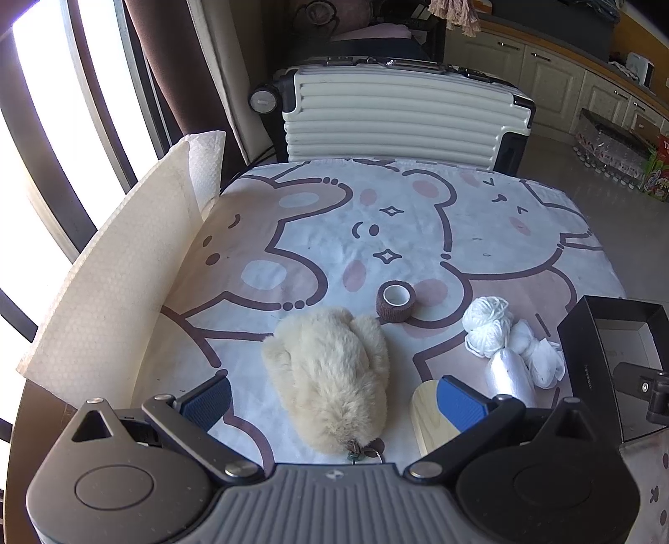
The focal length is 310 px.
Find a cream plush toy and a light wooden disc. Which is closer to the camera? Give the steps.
Cream plush toy: pixel (330, 373), depth ~ 24.5 cm
Light wooden disc: pixel (427, 414), depth ~ 27.5 cm
Depths: 24.5 < 27.5
Answer: cream plush toy
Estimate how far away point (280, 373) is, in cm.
27.1
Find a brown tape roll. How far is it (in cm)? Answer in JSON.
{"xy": [395, 301], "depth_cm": 35.2}
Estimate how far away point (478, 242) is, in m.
0.425
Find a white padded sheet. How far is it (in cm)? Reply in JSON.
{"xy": [105, 293], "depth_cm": 27.1}
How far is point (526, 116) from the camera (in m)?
0.431
